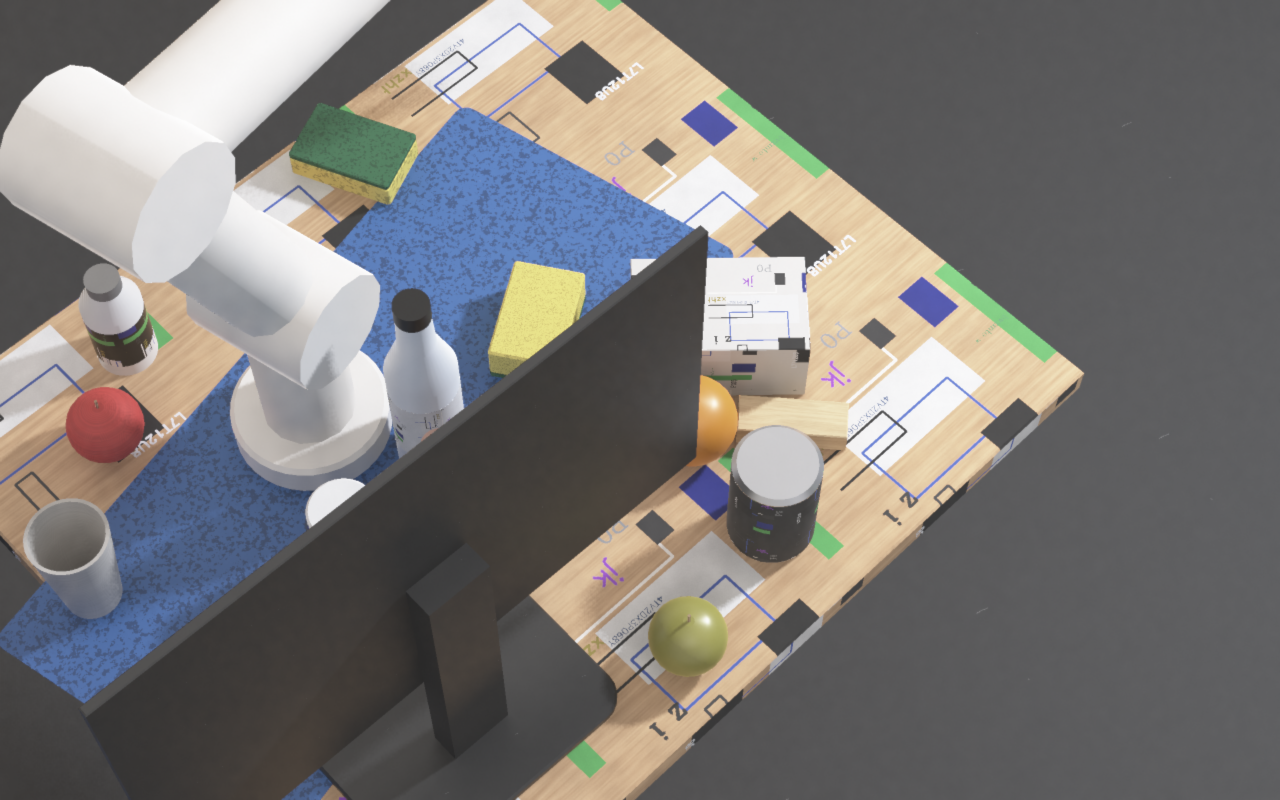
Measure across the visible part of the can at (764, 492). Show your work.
Real size ≈ 7.1 cm
Edges: (729, 489), (818, 498)
Size in pixels = √((818 - 729)² + (498 - 489)²) = 89 px
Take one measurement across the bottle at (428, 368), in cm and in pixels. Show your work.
Real size ≈ 5.9 cm
Edges: (384, 377), (457, 363)
Size in pixels = √((457 - 384)² + (377 - 363)²) = 74 px
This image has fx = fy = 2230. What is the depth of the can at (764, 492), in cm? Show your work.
Depth = focal length × real size / size in pixels = 2230 × 7.1 / 89 = 177.9 cm
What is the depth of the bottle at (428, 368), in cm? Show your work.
Depth = focal length × real size / size in pixels = 2230 × 5.9 / 74 = 177.8 cm
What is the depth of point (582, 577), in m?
1.849
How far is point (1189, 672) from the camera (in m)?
2.731
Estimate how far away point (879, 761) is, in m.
2.671
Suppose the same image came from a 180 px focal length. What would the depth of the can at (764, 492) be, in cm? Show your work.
Depth = focal length × real size / size in pixels = 180 × 7.1 / 89 = 14.4 cm
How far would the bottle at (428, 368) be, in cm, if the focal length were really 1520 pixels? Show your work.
Depth = focal length × real size / size in pixels = 1520 × 5.9 / 74 = 121.2 cm
